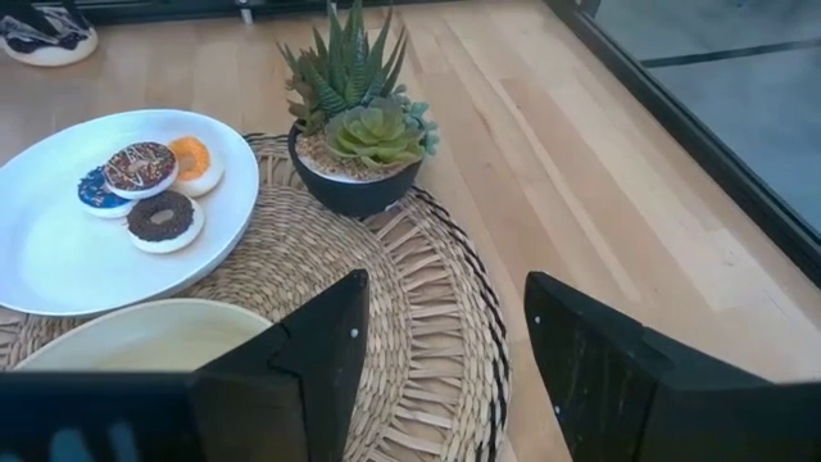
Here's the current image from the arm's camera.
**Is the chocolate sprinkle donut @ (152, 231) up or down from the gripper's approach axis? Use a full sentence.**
To aim directly at the chocolate sprinkle donut @ (152, 231), the end effector must shift, in its own frame, down.

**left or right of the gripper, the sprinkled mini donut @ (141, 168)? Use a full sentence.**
Measured against the claw, the sprinkled mini donut @ (141, 168) lies left.

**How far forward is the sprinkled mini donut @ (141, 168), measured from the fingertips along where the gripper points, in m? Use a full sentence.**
For the fingertips to be even with the sprinkled mini donut @ (141, 168), the arm must advance 0.198 metres.

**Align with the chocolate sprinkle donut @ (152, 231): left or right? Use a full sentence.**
The chocolate sprinkle donut @ (152, 231) is positioned to the gripper's left.

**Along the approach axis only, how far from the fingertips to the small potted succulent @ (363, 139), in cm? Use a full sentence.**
Along the gripper's pointing direction, the small potted succulent @ (363, 139) lies ahead of the fingertips by 19.2 centimetres.

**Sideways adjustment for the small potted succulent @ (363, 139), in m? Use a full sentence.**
The left-right offset of the small potted succulent @ (363, 139) with respect to the end effector is 0.043 metres left.

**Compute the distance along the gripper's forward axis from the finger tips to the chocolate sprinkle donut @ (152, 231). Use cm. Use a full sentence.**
The remaining forward travel before the fingers are even with the chocolate sprinkle donut @ (152, 231) is 17.7 centimetres.

